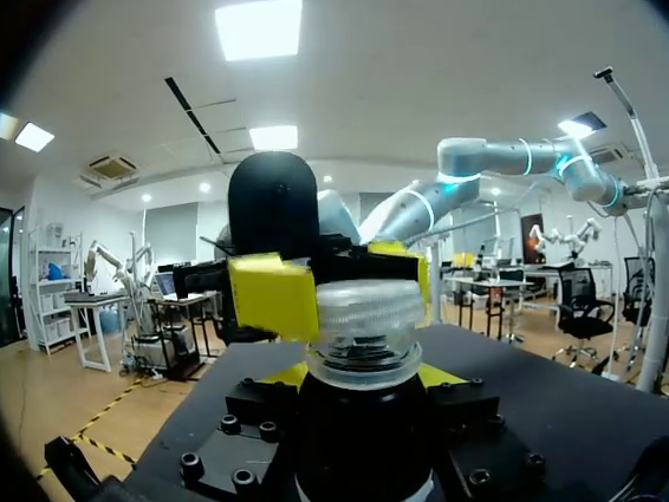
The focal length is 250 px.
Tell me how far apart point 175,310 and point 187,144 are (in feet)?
7.89

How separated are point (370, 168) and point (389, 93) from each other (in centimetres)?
158.9

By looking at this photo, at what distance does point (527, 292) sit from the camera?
3577mm

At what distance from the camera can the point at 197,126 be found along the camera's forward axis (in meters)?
2.02

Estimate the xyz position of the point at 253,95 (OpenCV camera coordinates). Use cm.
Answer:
(-70.9, -132.1, 174.8)

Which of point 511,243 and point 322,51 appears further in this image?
point 511,243

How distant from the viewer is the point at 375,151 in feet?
10.19

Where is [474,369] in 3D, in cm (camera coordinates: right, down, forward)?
(26.4, 22.5, 38.5)

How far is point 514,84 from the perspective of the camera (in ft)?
4.56

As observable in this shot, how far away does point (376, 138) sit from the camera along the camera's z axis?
108.74 inches

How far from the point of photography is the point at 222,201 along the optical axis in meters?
4.10

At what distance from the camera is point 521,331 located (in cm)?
267.2

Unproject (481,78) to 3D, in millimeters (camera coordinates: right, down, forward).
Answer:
(1177, -1481, 1454)

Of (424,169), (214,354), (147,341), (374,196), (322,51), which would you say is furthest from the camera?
(374,196)

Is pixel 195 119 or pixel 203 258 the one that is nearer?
pixel 195 119

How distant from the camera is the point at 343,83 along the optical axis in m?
1.72

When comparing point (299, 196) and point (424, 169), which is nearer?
point (299, 196)

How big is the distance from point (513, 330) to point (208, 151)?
4716 mm

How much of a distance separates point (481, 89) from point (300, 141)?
2018 mm

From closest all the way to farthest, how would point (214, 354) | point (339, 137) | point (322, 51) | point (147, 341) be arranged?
point (322, 51) < point (147, 341) < point (214, 354) < point (339, 137)

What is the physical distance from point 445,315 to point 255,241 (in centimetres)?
407.6

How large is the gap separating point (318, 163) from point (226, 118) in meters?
1.49

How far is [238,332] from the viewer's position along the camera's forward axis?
184.2 centimetres
